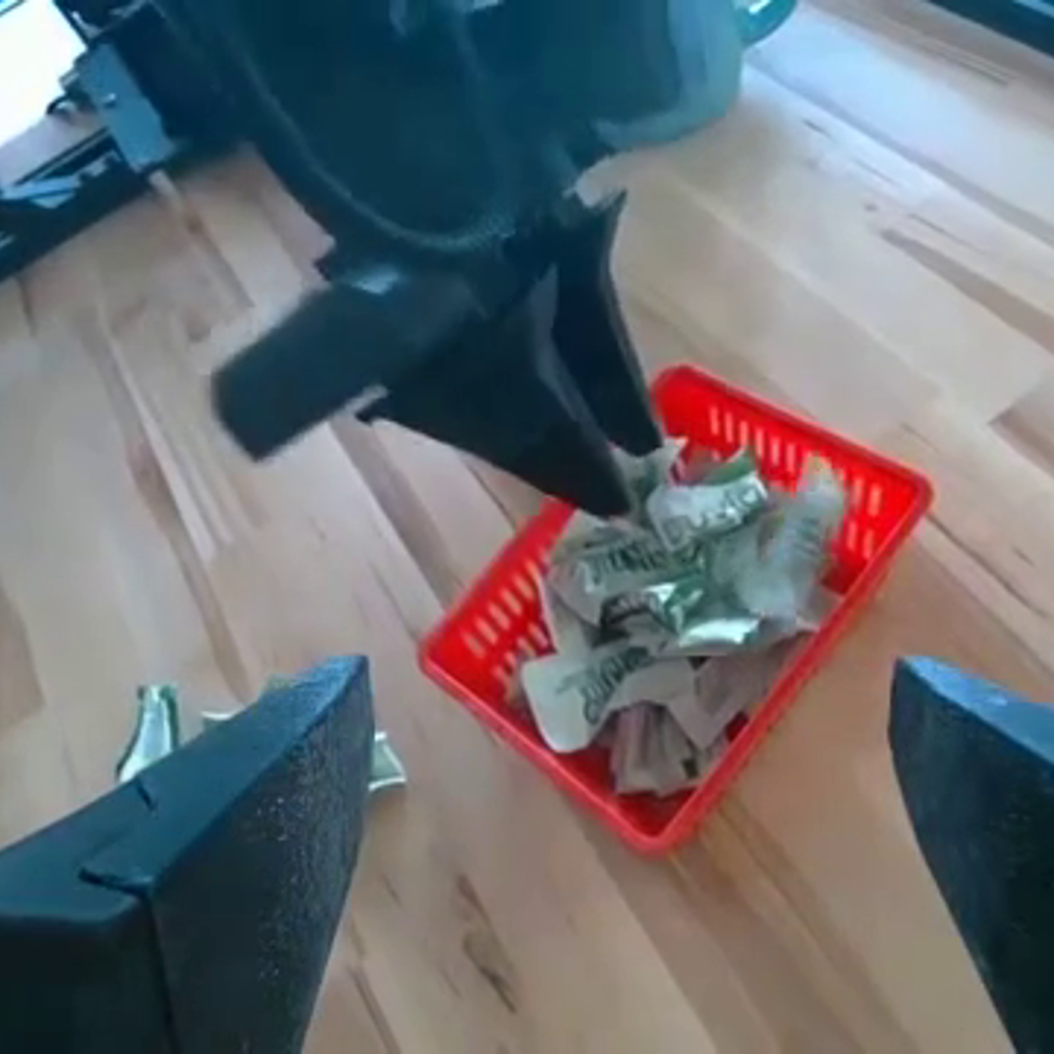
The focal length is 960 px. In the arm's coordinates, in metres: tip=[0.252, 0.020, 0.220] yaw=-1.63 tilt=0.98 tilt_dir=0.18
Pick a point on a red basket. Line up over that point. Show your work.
Red basket: pixel (490, 633)
Going straight down, the gripper lands at: (843, 980)
Error right in the picture ≈ -0.106 m
Error up in the picture ≈ 0.117 m
Picture right, in the arm's axes = (cos(yaw), sin(yaw)) = (cos(-1.63), sin(-1.63)) = (-0.059, -0.998)
Picture up, in the arm's axes = (-sin(yaw), cos(yaw)) = (0.998, -0.059)
Move = error right · picture right + error up · picture up = -0.106 · (-0.059, -0.998) + 0.117 · (0.998, -0.059) = (0.123, 0.099) m
Target = tip + move = (0.252, 0.020) + (0.123, 0.099) = (0.375, 0.119) m
Distance to move = √(0.123² + 0.099²) = 0.158 m
Lined up already (within 0.02 m)? 0.158 ≥ 0.02, so no
